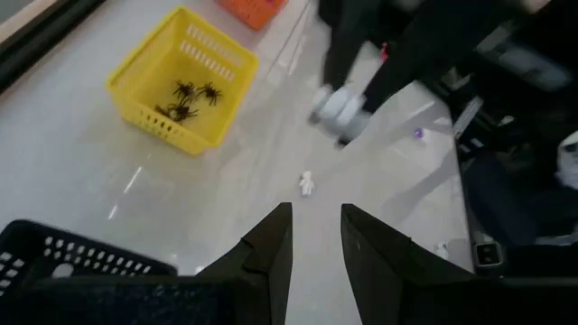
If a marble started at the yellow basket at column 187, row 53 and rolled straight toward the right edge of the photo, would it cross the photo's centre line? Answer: yes
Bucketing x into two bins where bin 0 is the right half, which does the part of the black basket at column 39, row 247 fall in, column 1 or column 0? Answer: column 1
